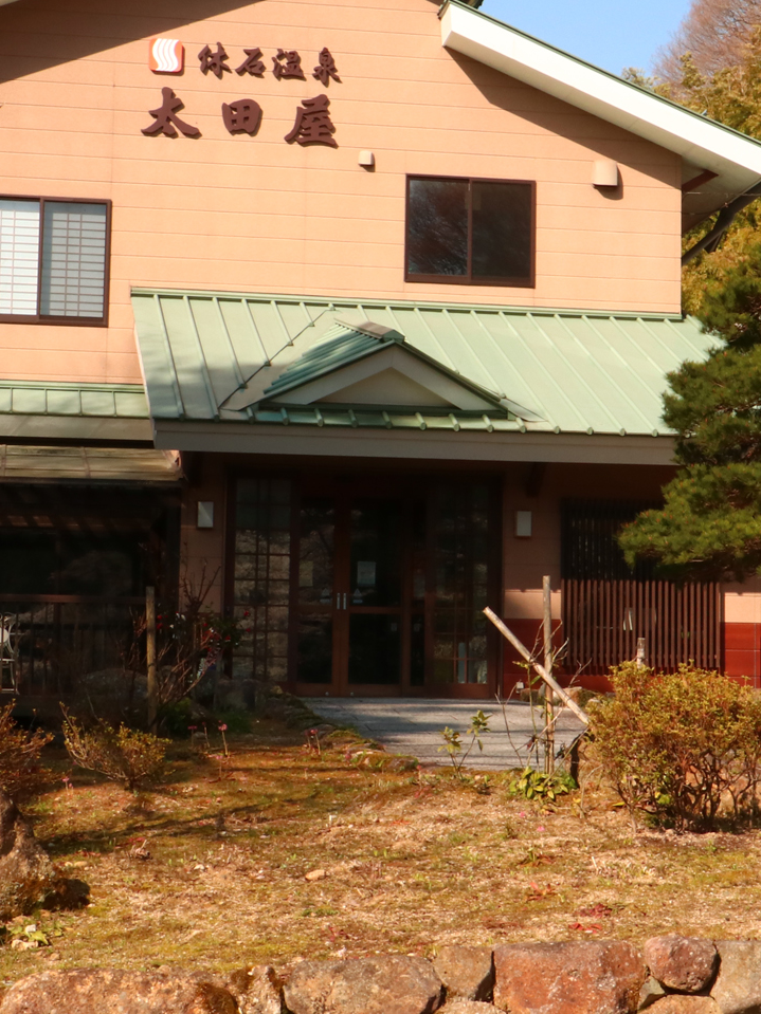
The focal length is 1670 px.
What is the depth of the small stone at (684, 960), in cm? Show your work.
Opposite edges: (645, 961), (717, 961)
True size ≈ 24.4 cm
Apparent size = 717 - 645 = 72 px
Depth = focal length · true size / apparent size = 1670 · 24.4 / 72 = 565.9 cm
